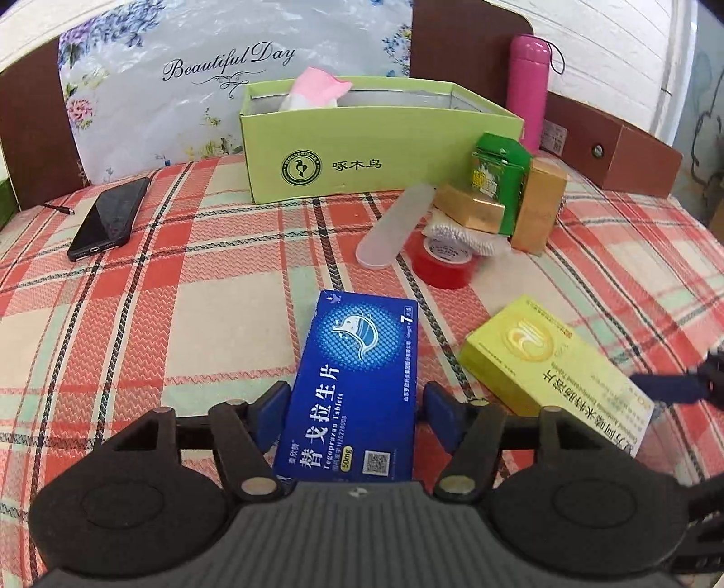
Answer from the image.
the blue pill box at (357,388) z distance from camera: 138 millimetres
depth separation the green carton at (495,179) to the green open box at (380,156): 39 millimetres
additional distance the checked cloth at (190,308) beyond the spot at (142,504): 153 millimetres
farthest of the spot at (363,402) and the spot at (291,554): the spot at (363,402)
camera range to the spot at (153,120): 335 millimetres
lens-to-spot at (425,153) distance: 288 millimetres
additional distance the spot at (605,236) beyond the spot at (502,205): 68 millimetres
